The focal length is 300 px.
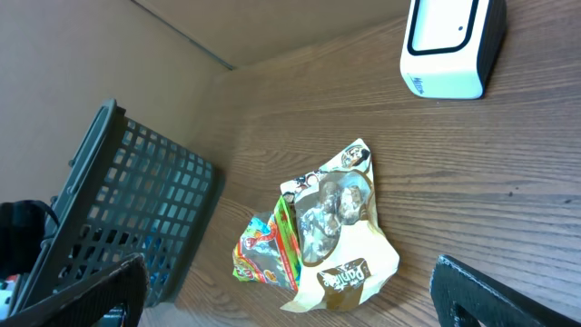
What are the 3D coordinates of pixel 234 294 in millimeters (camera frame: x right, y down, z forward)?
(-95, 237, 525)

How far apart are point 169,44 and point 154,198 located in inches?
24.05

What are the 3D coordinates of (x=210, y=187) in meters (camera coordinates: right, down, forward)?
(-0.178, 0.058, 0.675)

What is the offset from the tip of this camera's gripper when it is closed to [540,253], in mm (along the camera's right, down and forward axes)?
(219, 44, 157)

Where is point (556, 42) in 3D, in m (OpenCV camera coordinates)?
(0.279, -0.124, 0.303)

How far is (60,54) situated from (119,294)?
0.98 m

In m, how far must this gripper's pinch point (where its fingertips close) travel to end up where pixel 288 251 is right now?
0.32

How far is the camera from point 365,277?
0.32 m

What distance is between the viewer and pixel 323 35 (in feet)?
2.04

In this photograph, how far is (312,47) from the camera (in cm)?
64.0

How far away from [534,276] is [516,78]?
205 mm

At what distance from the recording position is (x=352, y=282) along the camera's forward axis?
0.33m

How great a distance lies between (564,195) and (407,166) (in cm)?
15.1

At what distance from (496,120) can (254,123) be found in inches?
19.44

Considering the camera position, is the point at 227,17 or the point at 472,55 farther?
the point at 227,17

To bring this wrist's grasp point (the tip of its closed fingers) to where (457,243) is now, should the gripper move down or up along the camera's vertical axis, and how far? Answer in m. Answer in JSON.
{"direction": "down", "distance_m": 0.049}

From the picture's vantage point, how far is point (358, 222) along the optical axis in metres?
0.35

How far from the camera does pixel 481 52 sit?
303 millimetres

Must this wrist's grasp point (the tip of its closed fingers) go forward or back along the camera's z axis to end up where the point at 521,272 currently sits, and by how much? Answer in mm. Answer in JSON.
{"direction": "forward", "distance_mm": 162}

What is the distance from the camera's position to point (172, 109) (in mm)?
1001

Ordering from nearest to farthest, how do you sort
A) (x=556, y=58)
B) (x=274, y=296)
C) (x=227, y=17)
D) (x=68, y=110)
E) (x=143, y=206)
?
(x=556, y=58) → (x=274, y=296) → (x=143, y=206) → (x=227, y=17) → (x=68, y=110)

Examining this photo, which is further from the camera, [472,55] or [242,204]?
[242,204]

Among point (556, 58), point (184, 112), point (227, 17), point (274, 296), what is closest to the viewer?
point (556, 58)

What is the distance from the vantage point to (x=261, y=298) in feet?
1.55

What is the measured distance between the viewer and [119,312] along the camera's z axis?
82 mm

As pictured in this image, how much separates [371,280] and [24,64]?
971mm

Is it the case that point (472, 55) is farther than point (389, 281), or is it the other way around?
point (389, 281)
